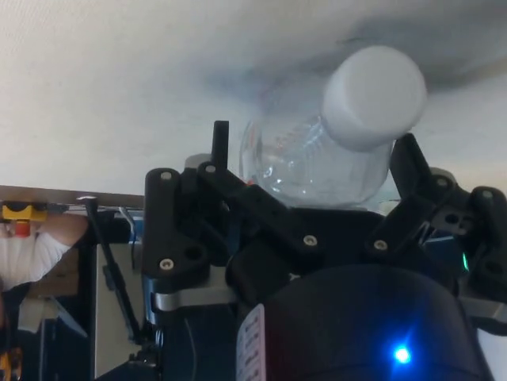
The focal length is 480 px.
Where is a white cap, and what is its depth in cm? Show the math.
Pixel: (375, 97)
Opposite edges: (349, 57), (395, 138)
Size in the image = √((395 − 349)² + (138 − 57)²) = 93 px
Real size ≈ 3.2 cm
Depth = focal length × real size / size in the image = 480 × 3.2 / 93 = 16.5 cm
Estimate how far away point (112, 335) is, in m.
1.380
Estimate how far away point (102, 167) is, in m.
0.473
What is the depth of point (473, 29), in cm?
18.2
